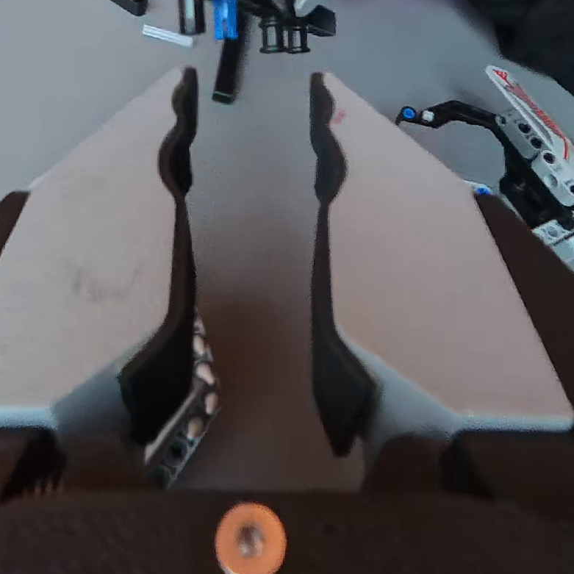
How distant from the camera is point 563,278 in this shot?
0.275 ft

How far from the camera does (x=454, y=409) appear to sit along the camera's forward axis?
0.232 ft

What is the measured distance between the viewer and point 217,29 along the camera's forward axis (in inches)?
4.78

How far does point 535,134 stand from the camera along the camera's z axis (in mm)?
252
